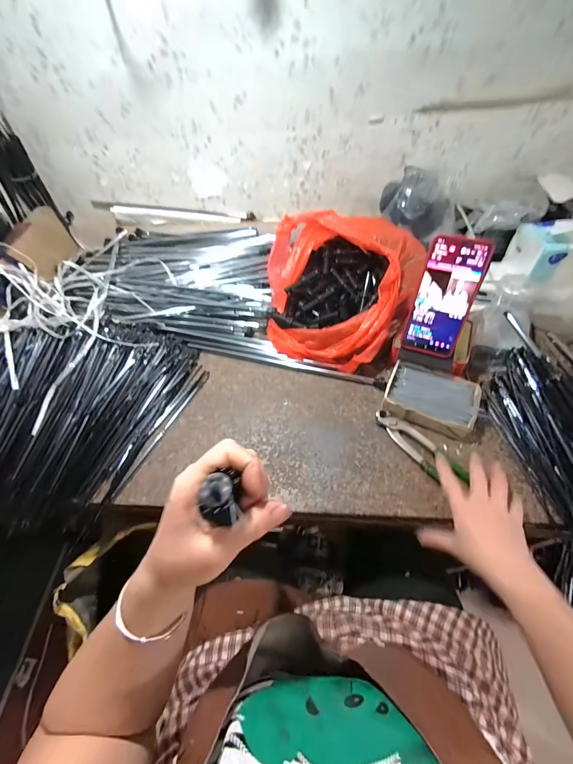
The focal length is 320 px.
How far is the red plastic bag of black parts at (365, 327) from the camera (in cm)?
55.8
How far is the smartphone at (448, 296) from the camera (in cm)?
46.4
